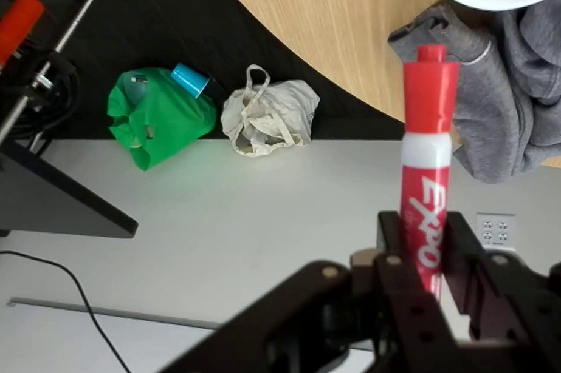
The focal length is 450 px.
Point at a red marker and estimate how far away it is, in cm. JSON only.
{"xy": [430, 73], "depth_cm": 13.8}
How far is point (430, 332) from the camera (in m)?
0.091
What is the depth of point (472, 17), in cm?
37.9
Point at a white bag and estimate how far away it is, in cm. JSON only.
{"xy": [268, 112], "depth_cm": 154.7}
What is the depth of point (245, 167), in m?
1.750
